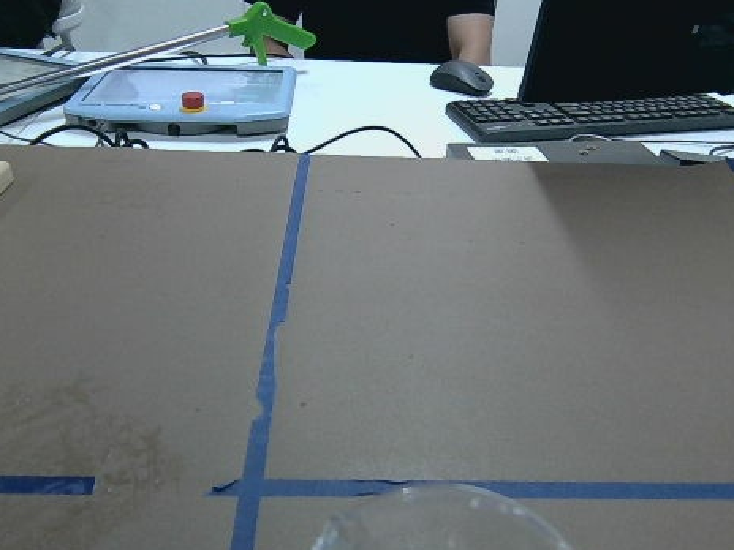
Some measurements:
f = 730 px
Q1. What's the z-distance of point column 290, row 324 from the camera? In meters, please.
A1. 0.44

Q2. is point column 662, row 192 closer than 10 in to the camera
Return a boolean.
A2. false

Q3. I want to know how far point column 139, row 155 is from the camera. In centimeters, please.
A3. 66

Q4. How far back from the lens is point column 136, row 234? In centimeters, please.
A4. 53

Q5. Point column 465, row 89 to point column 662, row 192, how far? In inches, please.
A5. 23

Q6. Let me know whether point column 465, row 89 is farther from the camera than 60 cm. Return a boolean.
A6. true

